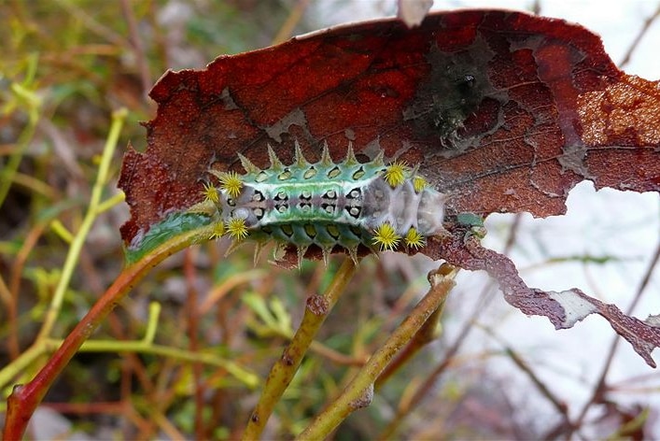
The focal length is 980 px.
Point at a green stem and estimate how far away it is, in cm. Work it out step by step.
Pixel: (83, 226)
Opposite edges: (44, 338), (124, 108)
Apparent size = √((124 - 44)² + (338 - 108)²) = 244 px
Physical size ≈ 3.2 cm
Distance = focal length · physical size / apparent size = 980 · 3.2 / 244 = 12.9 cm
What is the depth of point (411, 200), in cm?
9.2
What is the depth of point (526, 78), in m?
0.089
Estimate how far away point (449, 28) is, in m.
0.084
